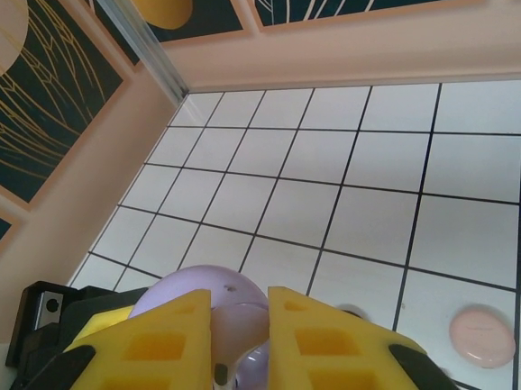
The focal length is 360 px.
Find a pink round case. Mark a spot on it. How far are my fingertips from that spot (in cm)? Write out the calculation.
Where the fingertips would meet: pixel (240, 308), depth ≈ 9.3 cm
Pink round case: pixel (481, 334), depth ≈ 32.0 cm
Forward = object depth - fingertip depth = 32.0 - 9.3 = 22.7 cm
Right of the fingertips ≈ 22.4 cm
Down from the fingertips ≈ 10.8 cm
Straight-line distance = √(forward² + right² + down²) = √(22.7² + 22.4² + 10.8²) = 33.7 cm
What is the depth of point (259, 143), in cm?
61.8
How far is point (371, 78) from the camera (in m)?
0.595
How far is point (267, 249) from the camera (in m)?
0.489
